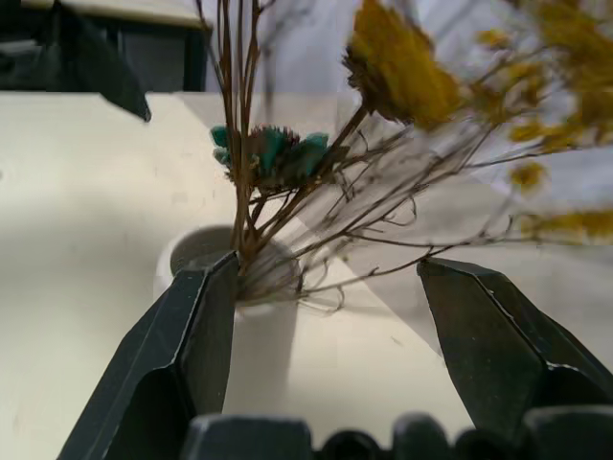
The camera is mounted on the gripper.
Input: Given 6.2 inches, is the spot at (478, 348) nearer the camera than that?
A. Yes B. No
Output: A
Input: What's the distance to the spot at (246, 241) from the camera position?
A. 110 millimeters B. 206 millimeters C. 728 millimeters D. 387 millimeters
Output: B
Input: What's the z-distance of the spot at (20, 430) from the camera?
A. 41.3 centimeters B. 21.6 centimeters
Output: B
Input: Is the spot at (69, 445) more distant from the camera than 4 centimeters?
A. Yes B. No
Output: A
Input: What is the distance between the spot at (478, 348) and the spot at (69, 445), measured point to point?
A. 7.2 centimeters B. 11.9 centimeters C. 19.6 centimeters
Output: A
